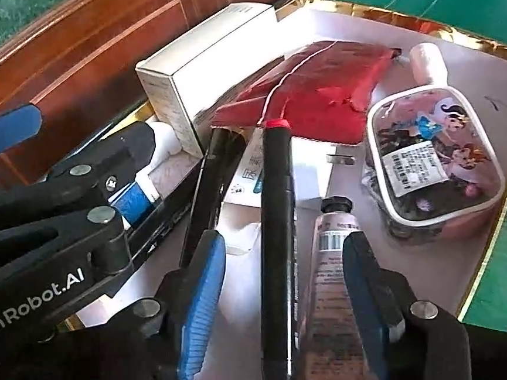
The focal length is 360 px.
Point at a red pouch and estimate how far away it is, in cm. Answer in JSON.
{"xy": [322, 89], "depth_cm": 19.3}
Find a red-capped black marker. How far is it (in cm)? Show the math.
Position in the image: (277, 270)
Opposite edges: (261, 279), (297, 278)
Span in pixels = sqrt((297 - 261)^2 + (279 - 278)^2) = 36 px
True span: about 1.4 cm
Distance = focal length * true span / span in pixels = 360 * 1.4 / 36 = 14.0 cm
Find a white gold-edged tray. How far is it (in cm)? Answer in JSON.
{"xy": [480, 259], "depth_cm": 13.1}
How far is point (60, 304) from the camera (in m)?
0.068
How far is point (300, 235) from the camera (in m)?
0.186
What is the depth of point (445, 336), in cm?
6.6
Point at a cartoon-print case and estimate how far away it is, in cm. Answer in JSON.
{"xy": [434, 165], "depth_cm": 17.7}
